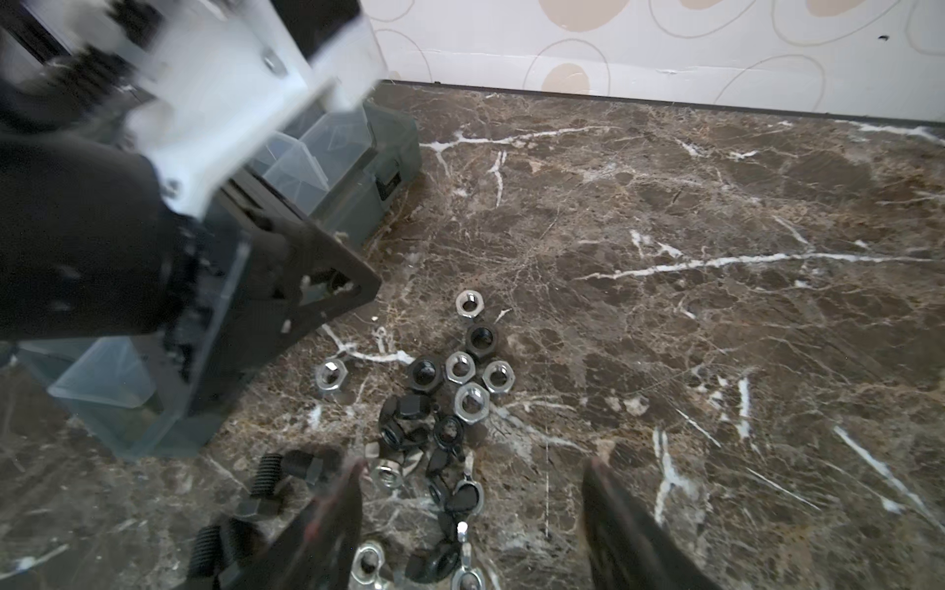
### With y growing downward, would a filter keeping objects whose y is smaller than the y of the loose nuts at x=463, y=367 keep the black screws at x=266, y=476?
no

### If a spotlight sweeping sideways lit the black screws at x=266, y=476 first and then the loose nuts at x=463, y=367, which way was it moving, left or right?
right

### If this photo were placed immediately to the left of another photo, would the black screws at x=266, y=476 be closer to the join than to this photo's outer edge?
no

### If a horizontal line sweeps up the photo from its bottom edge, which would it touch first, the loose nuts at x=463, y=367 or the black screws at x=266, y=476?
the black screws

